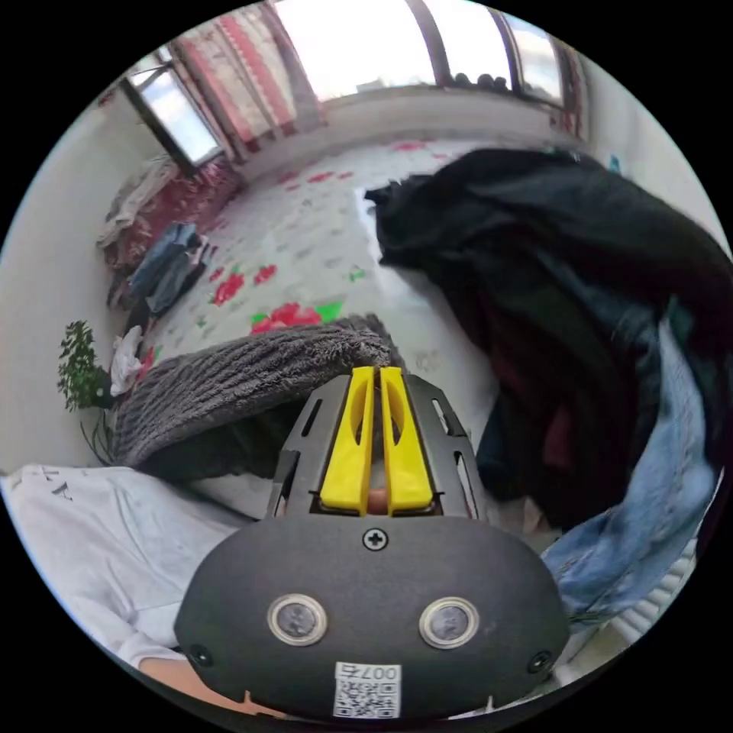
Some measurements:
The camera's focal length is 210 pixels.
**Question:** Estimate the distance between the camera and the spot at pixel (450, 390).
**Answer:** 13.6 inches

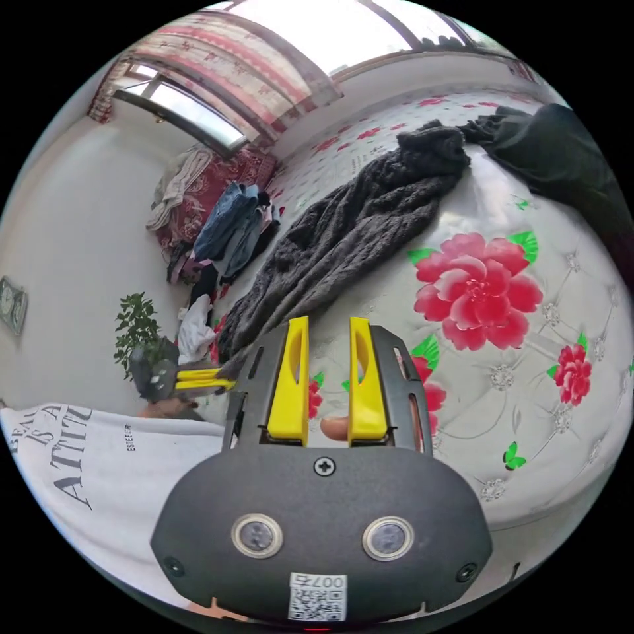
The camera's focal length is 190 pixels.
**Question:** Estimate the distance between the camera and the spot at pixel (234, 190).
**Answer:** 26.7 inches

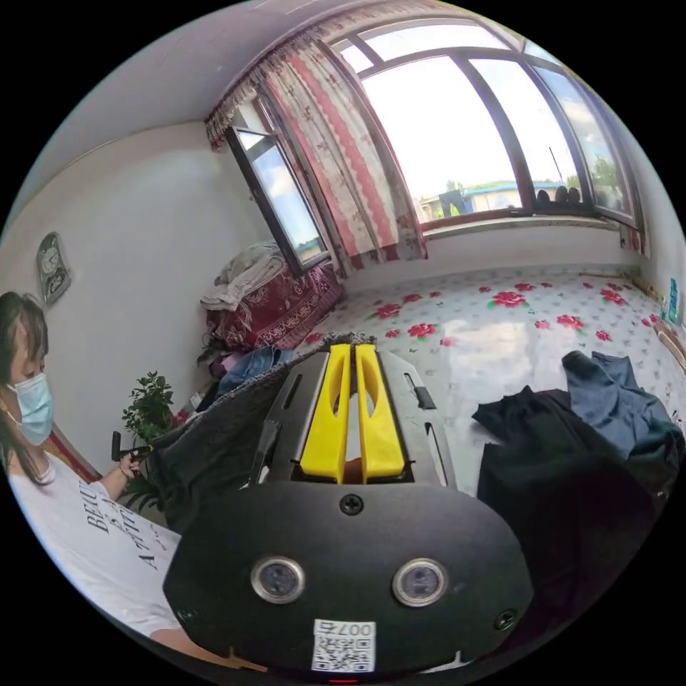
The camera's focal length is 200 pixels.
**Question:** Estimate the distance between the camera and the spot at pixel (369, 245).
**Answer:** 63.7 inches

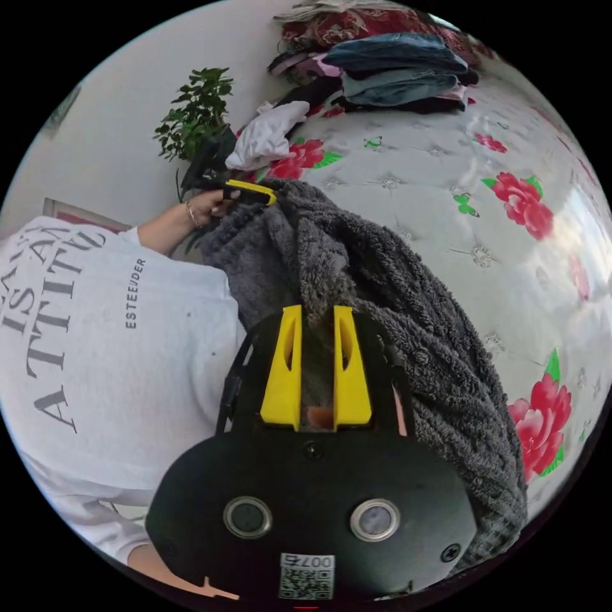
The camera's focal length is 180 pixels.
**Question:** Estimate the distance between the camera and the spot at pixel (441, 236).
**Answer:** 8.5 inches

